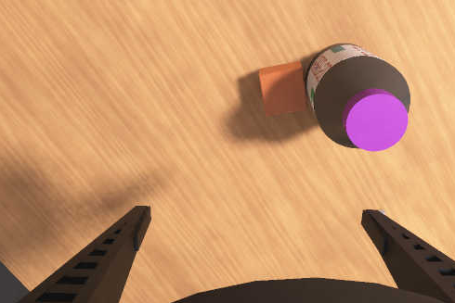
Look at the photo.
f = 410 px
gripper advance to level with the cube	6 inches
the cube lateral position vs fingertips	Right 1 inch
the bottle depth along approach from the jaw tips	3 inches
